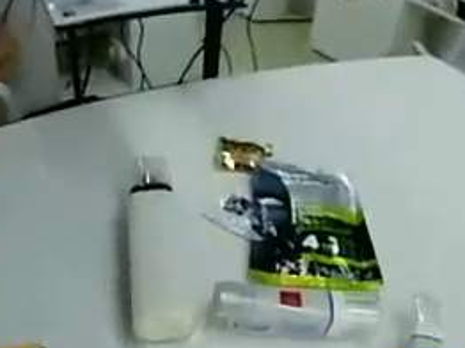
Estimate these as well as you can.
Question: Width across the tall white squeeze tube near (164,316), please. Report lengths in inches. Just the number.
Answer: 1.6

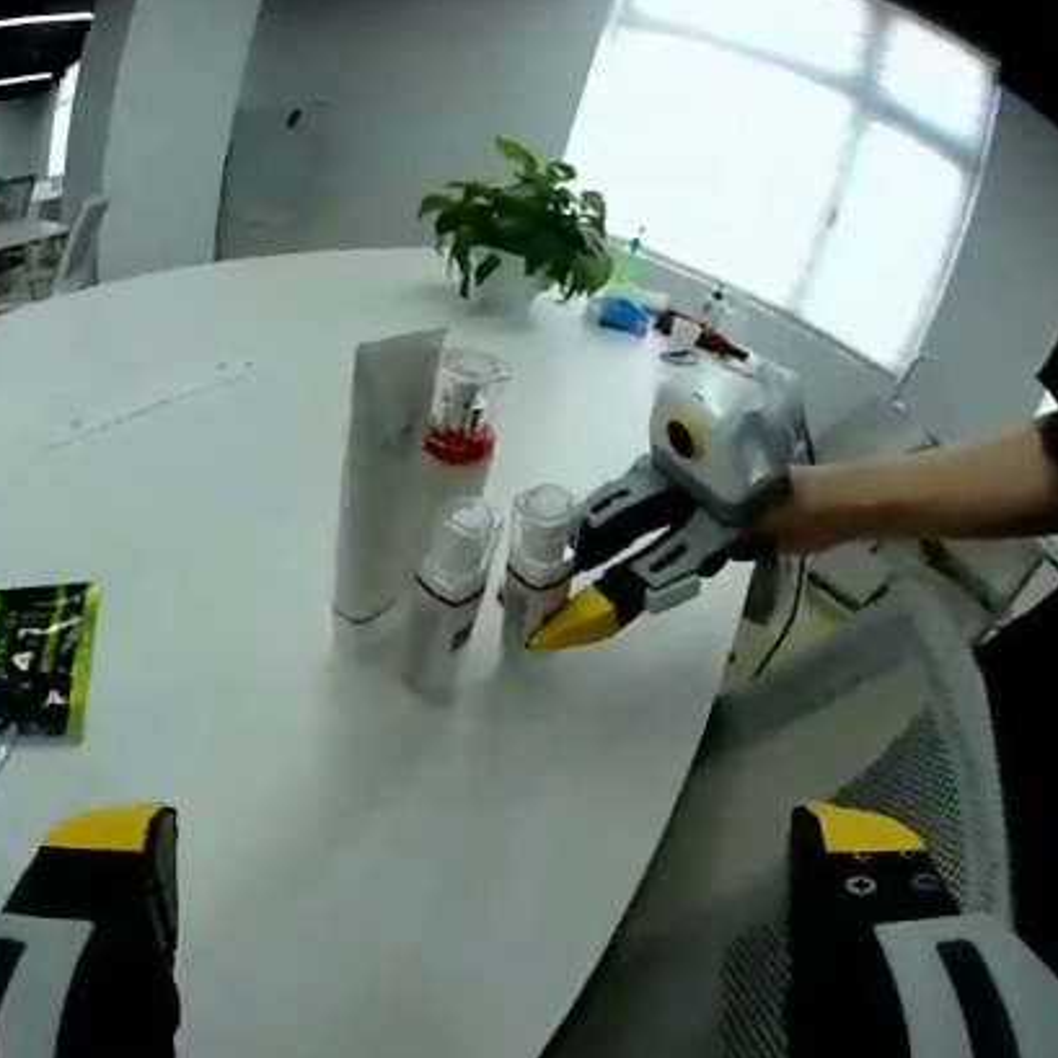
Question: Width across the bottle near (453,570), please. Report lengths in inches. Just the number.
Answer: 1.2

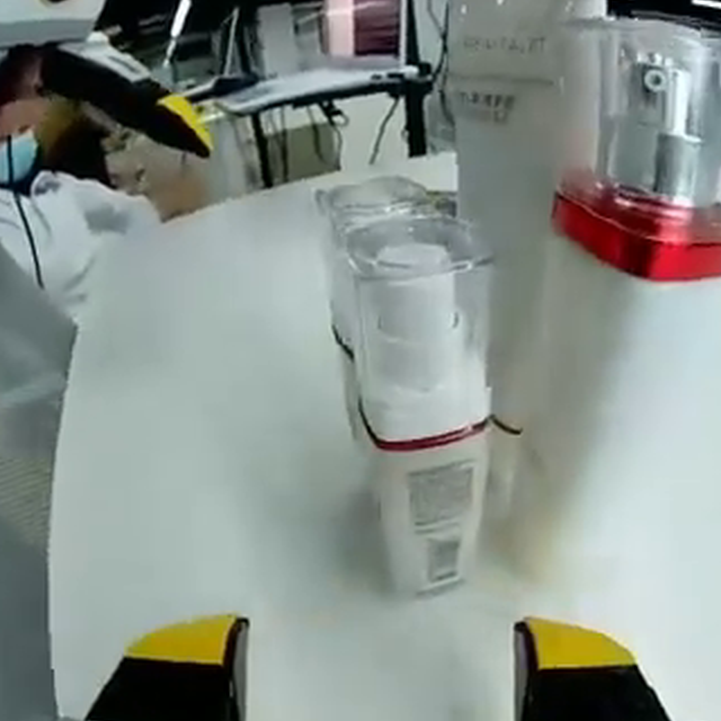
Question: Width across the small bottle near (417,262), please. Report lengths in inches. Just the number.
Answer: 1.1

